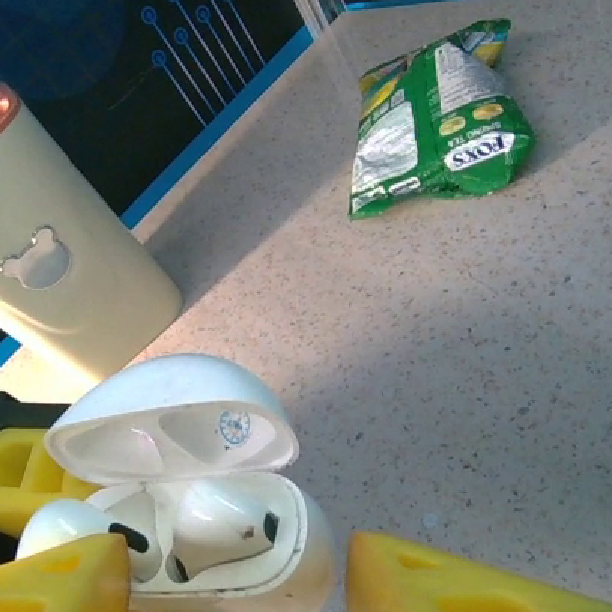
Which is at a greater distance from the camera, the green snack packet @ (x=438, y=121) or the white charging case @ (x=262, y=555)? The green snack packet sits farther back.
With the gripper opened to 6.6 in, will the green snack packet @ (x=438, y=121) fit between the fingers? yes
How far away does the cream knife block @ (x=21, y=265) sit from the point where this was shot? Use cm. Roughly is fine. Around 41 cm.
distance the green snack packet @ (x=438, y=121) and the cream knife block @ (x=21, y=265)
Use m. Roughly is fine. About 0.31 m, straight-line.
